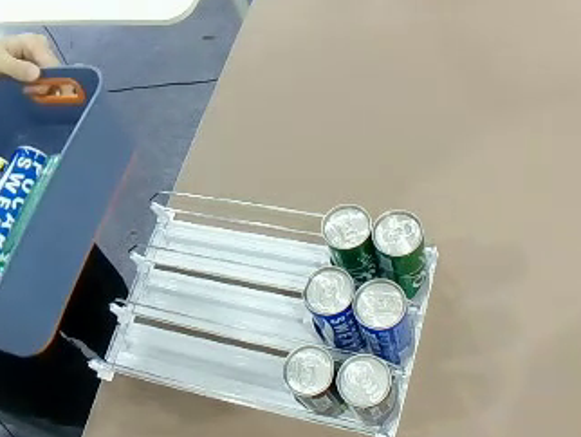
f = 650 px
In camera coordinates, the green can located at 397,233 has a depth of 25 in.
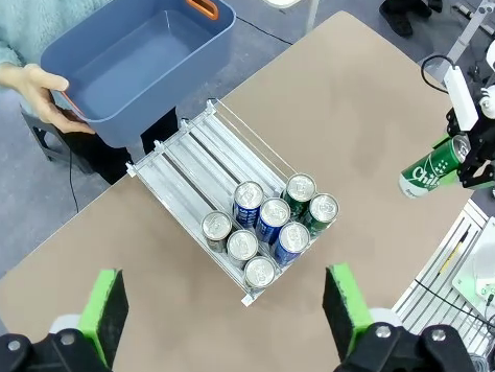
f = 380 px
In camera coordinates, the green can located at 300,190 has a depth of 25 in.
